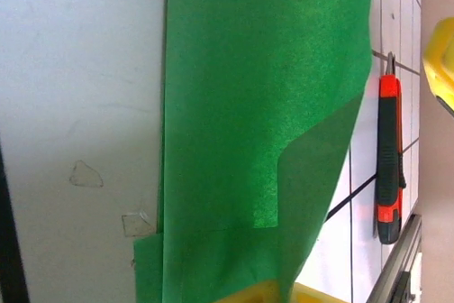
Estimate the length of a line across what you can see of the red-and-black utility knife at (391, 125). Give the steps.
True size ≈ 16.3 cm
Endpoints: (388, 244), (394, 58)
Apparent size = √((394 - 388)² + (244 - 58)²) = 186 px
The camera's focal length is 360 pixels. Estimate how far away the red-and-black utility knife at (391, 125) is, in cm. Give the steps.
Depth = focal length × true size / apparent size = 360 × 16.3 / 186 = 31.5 cm
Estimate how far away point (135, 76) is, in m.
0.082
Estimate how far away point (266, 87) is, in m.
0.115
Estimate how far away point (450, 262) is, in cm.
64.8
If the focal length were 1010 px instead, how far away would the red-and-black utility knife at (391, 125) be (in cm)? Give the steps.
Depth = focal length × true size / apparent size = 1010 × 16.3 / 186 = 88.5 cm
